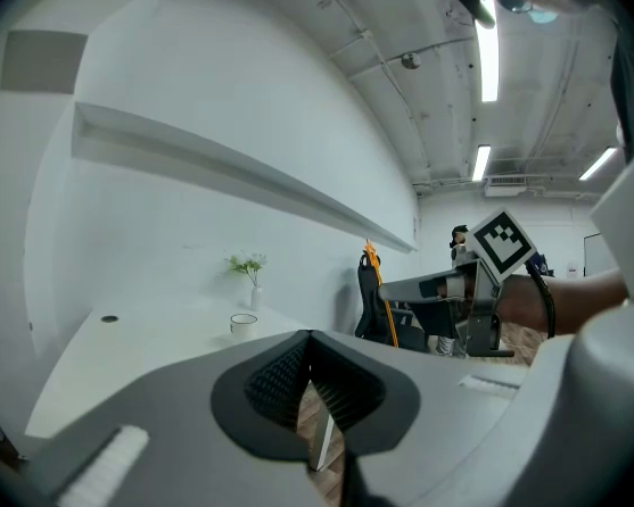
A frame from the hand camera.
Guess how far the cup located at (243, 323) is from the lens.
43 centimeters
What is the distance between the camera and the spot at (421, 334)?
135 centimeters
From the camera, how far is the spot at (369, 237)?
208 centimeters
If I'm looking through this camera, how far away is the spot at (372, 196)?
177 centimeters
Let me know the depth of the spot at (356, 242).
182 centimeters
